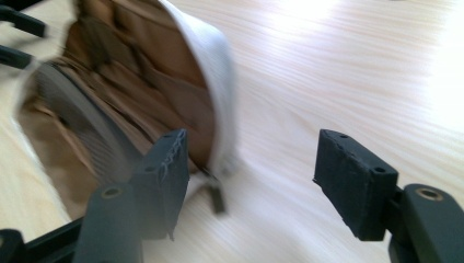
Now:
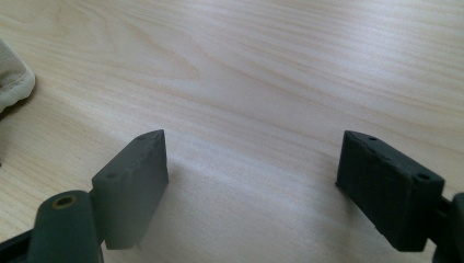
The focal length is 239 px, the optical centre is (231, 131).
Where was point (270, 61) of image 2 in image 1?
[412, 155]
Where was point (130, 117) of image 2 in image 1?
[308, 189]
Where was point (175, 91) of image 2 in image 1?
hidden
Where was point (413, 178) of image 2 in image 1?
on the gripper
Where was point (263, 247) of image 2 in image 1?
out of view
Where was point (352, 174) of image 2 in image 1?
on the gripper
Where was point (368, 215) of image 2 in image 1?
on the gripper
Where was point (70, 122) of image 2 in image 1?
[266, 187]
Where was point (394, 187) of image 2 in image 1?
on the gripper
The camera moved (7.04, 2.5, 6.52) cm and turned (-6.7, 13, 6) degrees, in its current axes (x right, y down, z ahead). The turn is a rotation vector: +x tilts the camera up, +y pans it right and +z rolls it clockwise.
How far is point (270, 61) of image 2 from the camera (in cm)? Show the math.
In image 1: (412, 155)
Lens distortion: small
With the camera's turn undone = (412, 155) rotated by (6.7, -13, -6) degrees = (338, 112)
Disparity in x = 338 − 270 = 68 px
Pixels from centre = 338 − 231 = 107 px
Depth = (focal length × move right − pixels from centre × move ahead) ÷ disparity = (239 × 7.04 − 107 × 6.52) ÷ 68 = (1682.56 − 697.64) ÷ 68 = 984.92 ÷ 68 = 14.5 cm
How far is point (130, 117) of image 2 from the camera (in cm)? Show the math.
In image 1: (308, 189)
Lens distortion: small
With the camera's turn undone = (308, 189) rotated by (6.7, -13, -6) degrees = (254, 153)
Disparity in x = 254 − 130 = 124 px
Pixels from centre = 254 − 231 = 23 px
Depth = (focal length × move right − pixels from centre × move ahead) ÷ disparity = (239 × 7.04 − 23 × 6.52) ÷ 124 = (1682.56 − 149.96) ÷ 124 = 1532.6 ÷ 124 = 12.4 cm
